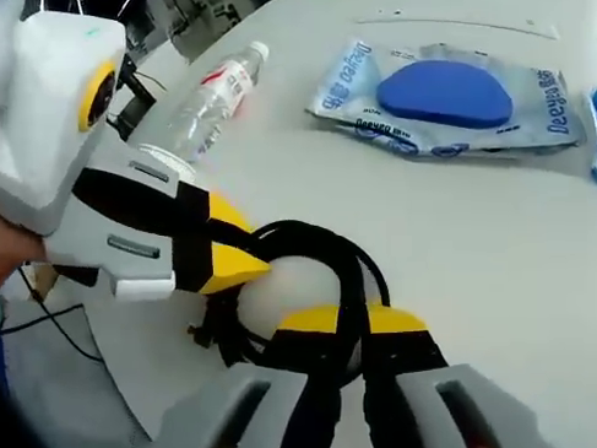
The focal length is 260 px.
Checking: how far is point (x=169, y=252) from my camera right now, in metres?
0.113
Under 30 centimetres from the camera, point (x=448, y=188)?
Yes.
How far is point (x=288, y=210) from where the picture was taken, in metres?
0.184
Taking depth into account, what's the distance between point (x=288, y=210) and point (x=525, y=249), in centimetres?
15.5
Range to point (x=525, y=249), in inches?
3.9
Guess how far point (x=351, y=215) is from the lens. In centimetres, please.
16.0
